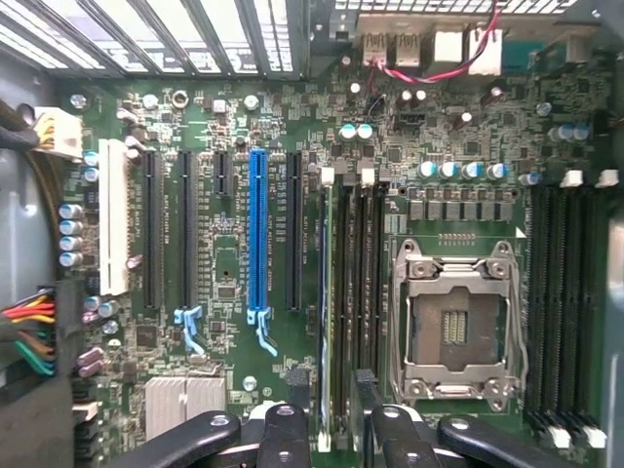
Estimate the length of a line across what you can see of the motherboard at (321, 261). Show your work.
True span ≈ 32.0 cm
Opposite edges: (61, 261), (604, 261)
Span in pixels = 604 - 61 = 543 px
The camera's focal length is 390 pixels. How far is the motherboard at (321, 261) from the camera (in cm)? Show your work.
Distance = focal length * true span / span in pixels = 390 * 32.0 / 543 = 23.0 cm
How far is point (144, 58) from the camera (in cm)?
19.8
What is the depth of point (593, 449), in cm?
23.4
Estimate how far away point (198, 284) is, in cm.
22.8
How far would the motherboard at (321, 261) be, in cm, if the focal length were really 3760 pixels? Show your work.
Distance = focal length * true span / span in pixels = 3760 * 32.0 / 543 = 221.6 cm
